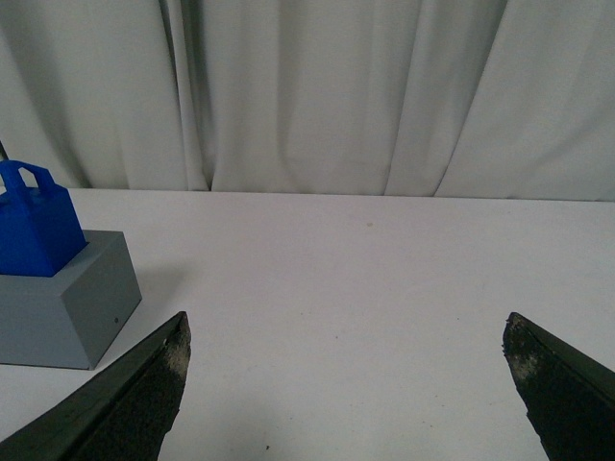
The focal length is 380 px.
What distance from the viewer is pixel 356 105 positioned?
51.7cm

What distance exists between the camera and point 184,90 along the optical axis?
500mm

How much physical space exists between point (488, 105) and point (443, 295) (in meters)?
0.266

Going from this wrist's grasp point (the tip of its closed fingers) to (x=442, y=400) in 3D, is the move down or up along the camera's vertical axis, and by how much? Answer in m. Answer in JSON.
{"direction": "down", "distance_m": 0.104}

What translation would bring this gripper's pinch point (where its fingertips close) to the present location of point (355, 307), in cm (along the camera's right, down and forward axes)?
(3.9, 5.0, 28.3)

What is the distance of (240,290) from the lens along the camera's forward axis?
1.339 feet

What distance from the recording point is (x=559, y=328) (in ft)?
1.176

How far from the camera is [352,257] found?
1.512 ft

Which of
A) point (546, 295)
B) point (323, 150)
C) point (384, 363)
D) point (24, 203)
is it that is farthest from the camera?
point (323, 150)

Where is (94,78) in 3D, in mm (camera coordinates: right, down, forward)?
(-294, -216, 522)

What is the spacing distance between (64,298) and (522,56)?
1.768ft

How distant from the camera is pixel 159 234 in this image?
1.667ft

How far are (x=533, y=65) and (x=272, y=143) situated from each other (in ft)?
1.146

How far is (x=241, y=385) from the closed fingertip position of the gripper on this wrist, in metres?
0.233

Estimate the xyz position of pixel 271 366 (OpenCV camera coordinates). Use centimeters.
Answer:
(-3.1, 11.0, 32.0)

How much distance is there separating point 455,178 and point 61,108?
0.591 meters

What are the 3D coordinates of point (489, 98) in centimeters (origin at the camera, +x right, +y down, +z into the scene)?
(23.3, -17.6, 48.7)

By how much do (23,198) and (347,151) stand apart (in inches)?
15.85

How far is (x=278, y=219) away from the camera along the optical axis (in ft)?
1.801

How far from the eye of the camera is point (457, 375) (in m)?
0.311

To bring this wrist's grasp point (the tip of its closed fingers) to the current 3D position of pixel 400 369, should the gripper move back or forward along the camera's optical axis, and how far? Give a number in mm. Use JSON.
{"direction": "forward", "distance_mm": 216}

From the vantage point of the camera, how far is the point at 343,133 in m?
0.544

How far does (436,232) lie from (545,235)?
0.145m

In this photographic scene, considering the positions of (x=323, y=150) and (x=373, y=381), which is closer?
(x=373, y=381)

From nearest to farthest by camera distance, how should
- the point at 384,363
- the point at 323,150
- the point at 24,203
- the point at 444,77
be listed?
the point at 24,203 → the point at 384,363 → the point at 444,77 → the point at 323,150

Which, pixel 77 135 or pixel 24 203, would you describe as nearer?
pixel 24 203
